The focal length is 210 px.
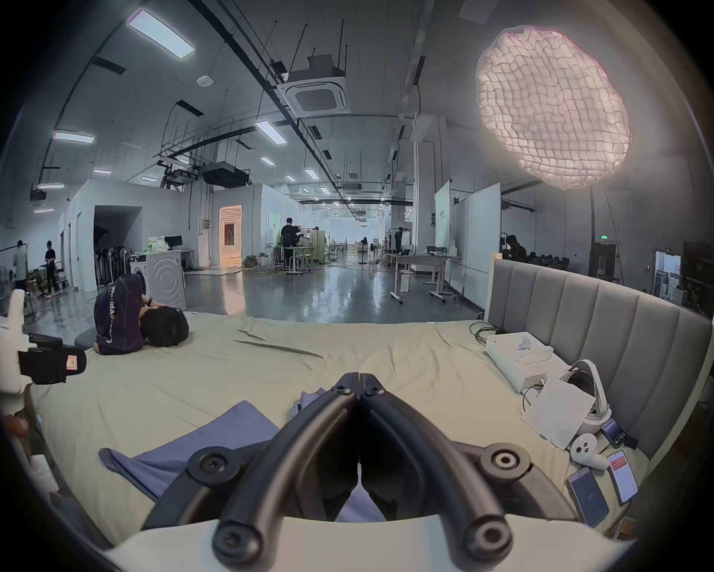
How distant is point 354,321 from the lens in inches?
98.70

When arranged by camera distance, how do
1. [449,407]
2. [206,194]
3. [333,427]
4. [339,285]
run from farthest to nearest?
[206,194], [339,285], [449,407], [333,427]

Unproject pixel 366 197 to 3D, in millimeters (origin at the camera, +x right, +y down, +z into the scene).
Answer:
(342, -3125, 7059)

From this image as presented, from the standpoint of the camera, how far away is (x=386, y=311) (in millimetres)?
2831

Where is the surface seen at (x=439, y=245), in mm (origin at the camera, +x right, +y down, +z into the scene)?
(1694, -835, 4093)

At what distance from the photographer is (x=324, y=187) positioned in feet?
23.426

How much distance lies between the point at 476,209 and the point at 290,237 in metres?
5.127

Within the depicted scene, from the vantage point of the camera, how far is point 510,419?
0.374 meters

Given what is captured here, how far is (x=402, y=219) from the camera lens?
6.784 metres

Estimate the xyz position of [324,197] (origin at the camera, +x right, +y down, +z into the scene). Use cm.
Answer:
(-113.7, -315.5, 707.8)

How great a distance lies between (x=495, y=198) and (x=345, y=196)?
5.696 m

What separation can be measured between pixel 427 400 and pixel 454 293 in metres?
3.700

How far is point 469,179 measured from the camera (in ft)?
18.187

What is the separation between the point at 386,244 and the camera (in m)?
6.771

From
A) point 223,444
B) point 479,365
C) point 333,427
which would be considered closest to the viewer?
point 333,427

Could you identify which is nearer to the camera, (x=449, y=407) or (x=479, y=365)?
(x=449, y=407)

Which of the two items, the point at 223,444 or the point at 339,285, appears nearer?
the point at 223,444

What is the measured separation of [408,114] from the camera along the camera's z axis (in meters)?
4.551

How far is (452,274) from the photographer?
404.1cm

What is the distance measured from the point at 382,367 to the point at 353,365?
9.9 cm

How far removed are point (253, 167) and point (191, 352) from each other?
7864 millimetres

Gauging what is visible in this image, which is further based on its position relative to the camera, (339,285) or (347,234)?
(347,234)

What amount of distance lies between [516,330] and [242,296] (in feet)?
12.654
